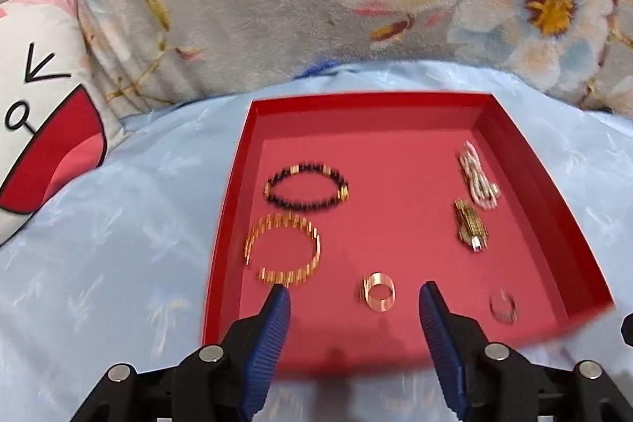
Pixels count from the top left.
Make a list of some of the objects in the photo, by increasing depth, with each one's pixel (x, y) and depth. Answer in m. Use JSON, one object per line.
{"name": "silver ring", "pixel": [510, 317], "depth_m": 0.202}
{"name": "red tray", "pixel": [538, 278], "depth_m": 0.221}
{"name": "gold ring", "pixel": [376, 279], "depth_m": 0.223}
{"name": "gold hair clip", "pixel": [471, 231], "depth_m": 0.239}
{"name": "gold bracelet", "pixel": [289, 219], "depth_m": 0.254}
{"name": "white cord bundle", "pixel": [485, 194], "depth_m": 0.268}
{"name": "black bead bracelet", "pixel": [342, 195], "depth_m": 0.272}

